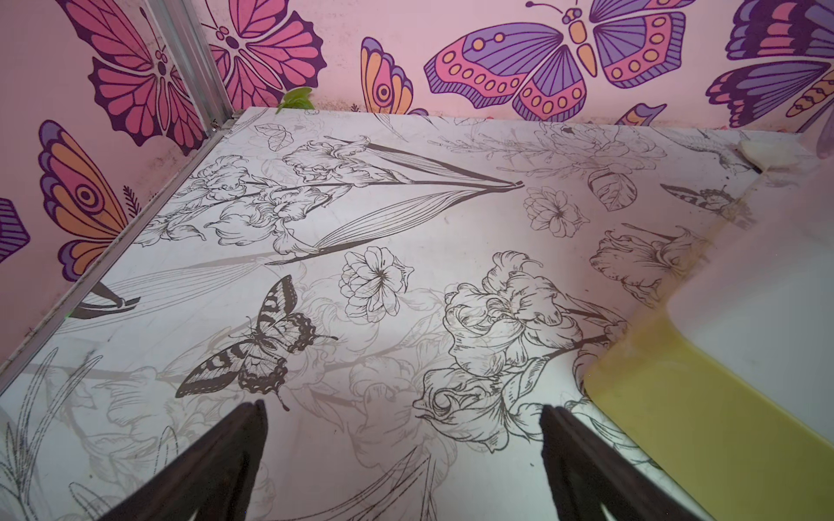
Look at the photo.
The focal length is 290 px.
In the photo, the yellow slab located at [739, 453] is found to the right of the gripper.
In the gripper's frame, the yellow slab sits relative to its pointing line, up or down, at 3 centimetres down.
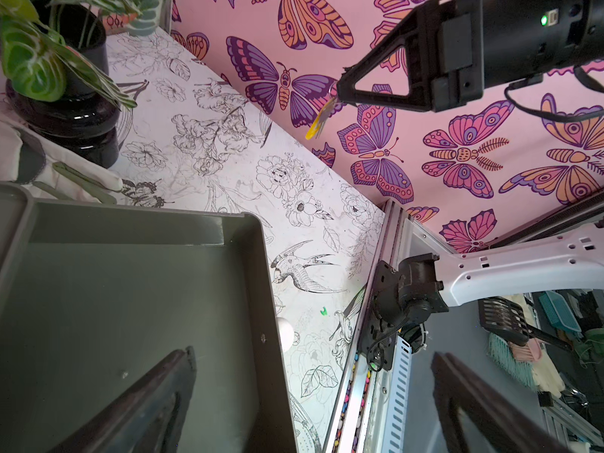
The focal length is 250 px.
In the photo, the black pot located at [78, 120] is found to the left of the gripper.
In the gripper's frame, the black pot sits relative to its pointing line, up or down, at 5 centimetres up.
